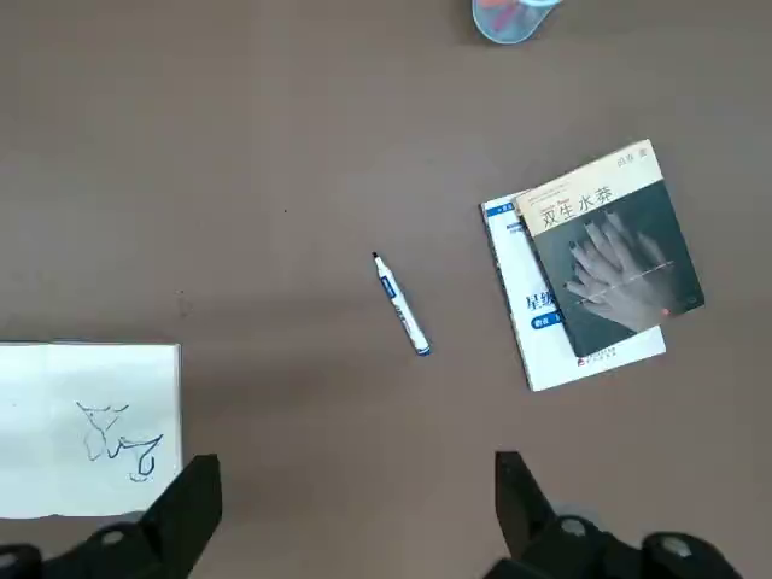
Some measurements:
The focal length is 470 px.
### Would you say the marker is left or right of the gripper? Answer in a sentence.
Relative to the gripper, the marker is on the right.

### How far must I push the gripper forward so the fingertips line up with the marker? Answer in a sentence.
The forward distance from the fingertips along the tool axis to the marker is 40.0 centimeters.

### vertical gripper-frame offset to the marker? Answer in a sentence.
In the eye-in-hand camera, the up/down gap between the gripper's aim and the marker is 0.4 centimeters up.

